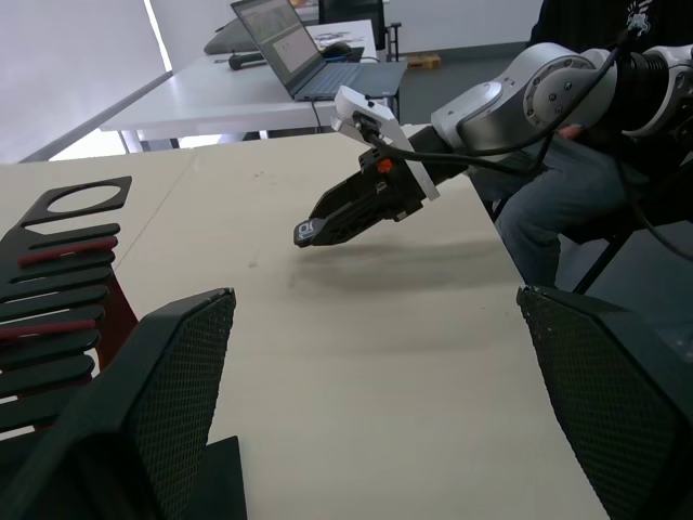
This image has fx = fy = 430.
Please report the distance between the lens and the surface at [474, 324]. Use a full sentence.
From where the picture was taken, the surface at [474, 324] is about 31.7 cm away.
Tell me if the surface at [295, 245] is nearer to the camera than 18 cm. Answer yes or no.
no
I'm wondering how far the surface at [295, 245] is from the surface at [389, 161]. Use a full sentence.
In the real scene, the surface at [389, 161] and the surface at [295, 245] are separated by 13.5 cm, point to point.
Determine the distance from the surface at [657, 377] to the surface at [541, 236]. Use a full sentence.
The actual distance between the surface at [657, 377] and the surface at [541, 236] is close to 95.5 cm.
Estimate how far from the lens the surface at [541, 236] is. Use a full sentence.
From the lens, the surface at [541, 236] is about 93.4 cm away.
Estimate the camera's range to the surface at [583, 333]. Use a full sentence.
The surface at [583, 333] is at a depth of 7.7 cm.
